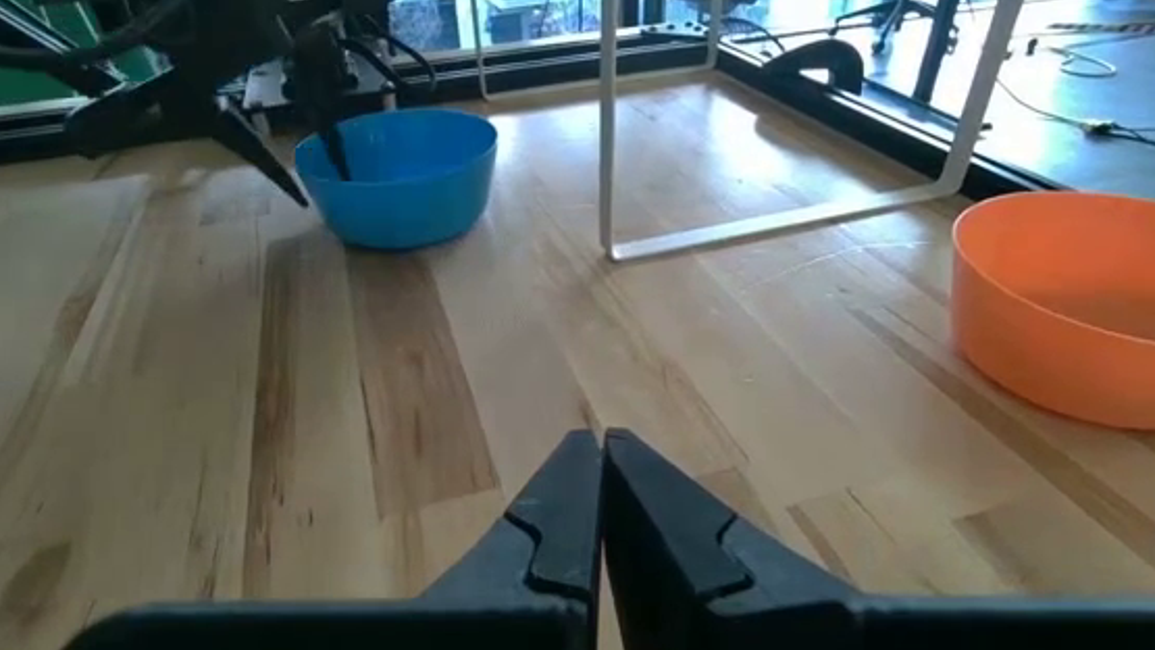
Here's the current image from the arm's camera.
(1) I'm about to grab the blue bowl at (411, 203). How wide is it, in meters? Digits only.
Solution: 0.100
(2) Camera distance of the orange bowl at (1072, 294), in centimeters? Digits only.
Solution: 30.6
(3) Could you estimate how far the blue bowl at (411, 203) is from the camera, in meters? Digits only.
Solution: 0.365
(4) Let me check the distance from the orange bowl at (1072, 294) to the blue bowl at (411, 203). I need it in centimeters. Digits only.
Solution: 31.7
